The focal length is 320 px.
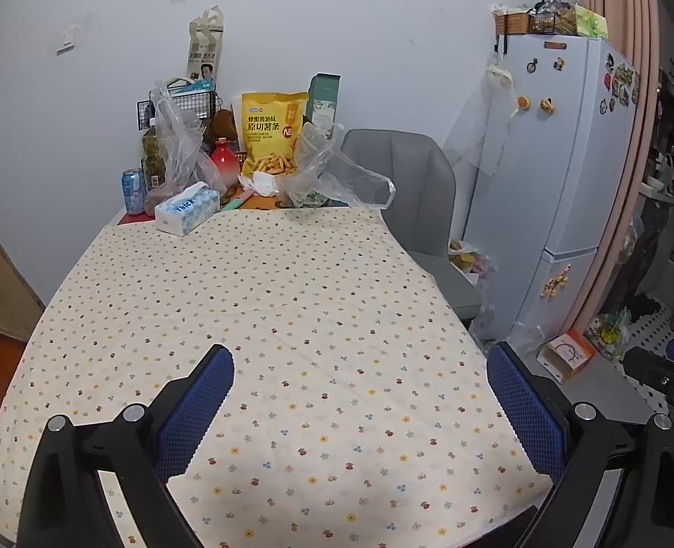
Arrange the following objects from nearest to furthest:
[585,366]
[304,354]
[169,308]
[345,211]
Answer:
[304,354] → [169,308] → [345,211] → [585,366]

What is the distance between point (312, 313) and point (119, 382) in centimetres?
28.1

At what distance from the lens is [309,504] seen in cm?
22.5

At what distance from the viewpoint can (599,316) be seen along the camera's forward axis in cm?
139.6

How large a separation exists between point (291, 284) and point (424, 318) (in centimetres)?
21.1

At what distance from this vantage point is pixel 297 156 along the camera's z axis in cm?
67.3

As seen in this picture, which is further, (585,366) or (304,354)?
(585,366)

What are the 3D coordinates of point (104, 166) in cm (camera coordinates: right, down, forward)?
(-89.2, -39.0, 92.0)

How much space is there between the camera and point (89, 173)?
2.994 ft

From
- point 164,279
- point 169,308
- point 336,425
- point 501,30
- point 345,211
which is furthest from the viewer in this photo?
point 501,30

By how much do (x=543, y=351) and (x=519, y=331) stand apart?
14.34 inches

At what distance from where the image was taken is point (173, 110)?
680mm

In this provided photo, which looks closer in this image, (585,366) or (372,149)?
(372,149)

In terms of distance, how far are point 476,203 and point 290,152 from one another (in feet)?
3.06

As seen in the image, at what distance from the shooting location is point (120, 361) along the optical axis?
12.92 inches

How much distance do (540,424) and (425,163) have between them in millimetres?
1206

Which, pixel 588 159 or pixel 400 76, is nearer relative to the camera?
pixel 588 159

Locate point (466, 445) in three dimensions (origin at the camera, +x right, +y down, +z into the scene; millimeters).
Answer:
(130, 180, 275)

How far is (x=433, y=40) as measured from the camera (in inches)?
38.56

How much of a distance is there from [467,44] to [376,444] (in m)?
1.43

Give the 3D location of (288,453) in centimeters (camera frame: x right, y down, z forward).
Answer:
(-4.9, 17.2, 26.8)

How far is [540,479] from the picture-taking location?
227 mm

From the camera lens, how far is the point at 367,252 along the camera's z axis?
605 mm
